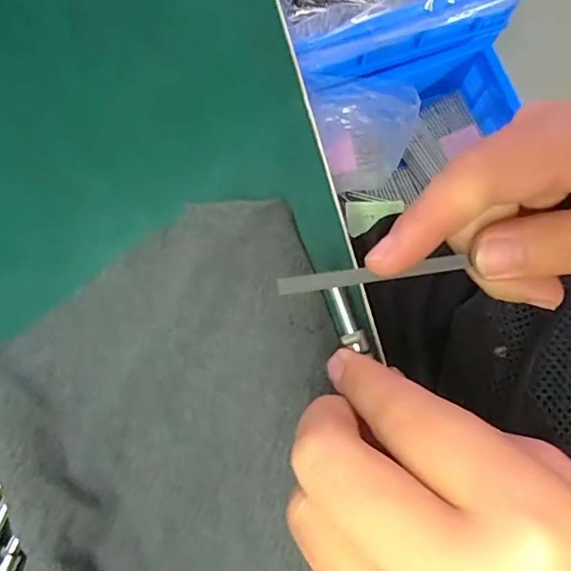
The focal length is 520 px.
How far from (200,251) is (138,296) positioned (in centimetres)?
2.9

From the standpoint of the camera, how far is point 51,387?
0.601ft

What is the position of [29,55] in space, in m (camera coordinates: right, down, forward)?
(-0.105, -0.095, 0.214)

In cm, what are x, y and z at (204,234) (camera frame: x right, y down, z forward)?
(-3.0, -1.9, 19.4)

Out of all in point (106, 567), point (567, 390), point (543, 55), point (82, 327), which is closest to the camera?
point (106, 567)

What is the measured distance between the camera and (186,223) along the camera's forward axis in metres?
0.196

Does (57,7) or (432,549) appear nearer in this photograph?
(432,549)

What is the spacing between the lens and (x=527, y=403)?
0.888 ft

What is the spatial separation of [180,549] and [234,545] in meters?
0.018

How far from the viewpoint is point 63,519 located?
0.165 m

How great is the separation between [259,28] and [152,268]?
0.361ft

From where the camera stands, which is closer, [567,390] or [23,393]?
[23,393]

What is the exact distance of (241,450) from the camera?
0.605 ft

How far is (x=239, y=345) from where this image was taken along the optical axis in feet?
0.622

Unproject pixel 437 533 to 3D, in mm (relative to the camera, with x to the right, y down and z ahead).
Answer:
(32, 52, 110)

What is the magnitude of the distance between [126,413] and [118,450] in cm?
1.3

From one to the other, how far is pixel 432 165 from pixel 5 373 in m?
0.785

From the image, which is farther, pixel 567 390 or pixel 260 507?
pixel 567 390

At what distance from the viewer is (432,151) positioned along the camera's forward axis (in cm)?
84.9

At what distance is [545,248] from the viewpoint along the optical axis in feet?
0.541

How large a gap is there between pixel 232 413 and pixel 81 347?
0.060 metres

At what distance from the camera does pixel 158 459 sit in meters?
0.184

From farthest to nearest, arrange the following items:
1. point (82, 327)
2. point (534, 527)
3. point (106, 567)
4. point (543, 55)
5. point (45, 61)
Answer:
1. point (543, 55)
2. point (45, 61)
3. point (82, 327)
4. point (106, 567)
5. point (534, 527)
